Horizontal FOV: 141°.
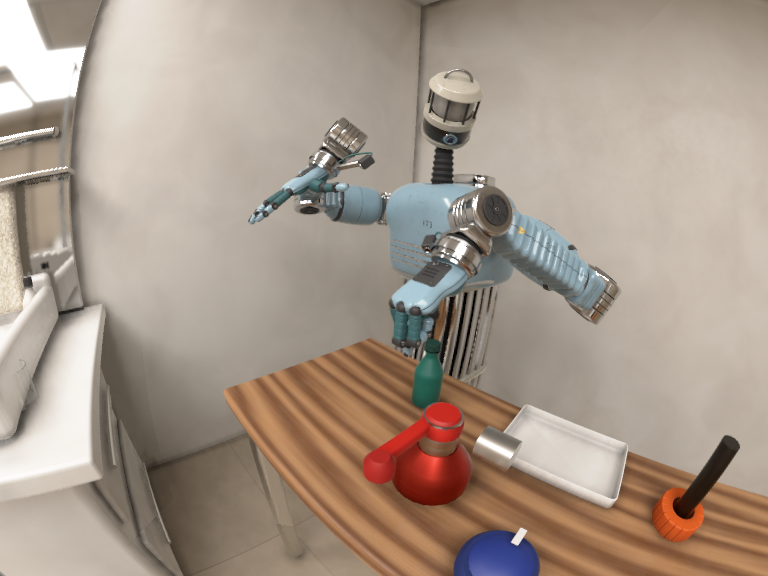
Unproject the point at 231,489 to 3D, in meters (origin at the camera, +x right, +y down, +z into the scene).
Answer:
(-0.664, 0.877, 1.044)

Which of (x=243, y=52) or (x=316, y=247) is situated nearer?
(x=243, y=52)

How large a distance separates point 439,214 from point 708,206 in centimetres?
124.1

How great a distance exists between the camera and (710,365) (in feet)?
2.69

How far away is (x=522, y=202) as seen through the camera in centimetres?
141.9

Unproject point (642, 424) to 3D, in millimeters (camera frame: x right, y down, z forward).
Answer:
(1305, 689, 1080)

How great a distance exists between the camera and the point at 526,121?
1298 millimetres

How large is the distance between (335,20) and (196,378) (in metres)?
1.84

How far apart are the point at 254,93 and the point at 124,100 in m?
0.54

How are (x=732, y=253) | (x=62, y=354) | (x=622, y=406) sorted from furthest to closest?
(x=622, y=406), (x=732, y=253), (x=62, y=354)

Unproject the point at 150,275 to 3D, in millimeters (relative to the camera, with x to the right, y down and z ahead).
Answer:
(-878, -47, 942)

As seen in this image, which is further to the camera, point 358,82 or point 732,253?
point 358,82

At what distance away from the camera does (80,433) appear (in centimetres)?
30.1

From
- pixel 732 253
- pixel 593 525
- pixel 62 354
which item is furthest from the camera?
pixel 732 253

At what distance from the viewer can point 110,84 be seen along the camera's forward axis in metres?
0.61

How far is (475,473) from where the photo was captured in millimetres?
423

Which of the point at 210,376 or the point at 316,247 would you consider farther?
the point at 316,247

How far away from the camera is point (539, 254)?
0.40 meters

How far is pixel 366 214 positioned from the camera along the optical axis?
0.93 metres

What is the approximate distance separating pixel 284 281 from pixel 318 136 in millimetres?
700

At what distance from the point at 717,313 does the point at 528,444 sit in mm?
1242

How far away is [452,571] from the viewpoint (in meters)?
0.26

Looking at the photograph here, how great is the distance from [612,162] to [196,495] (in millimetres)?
2344
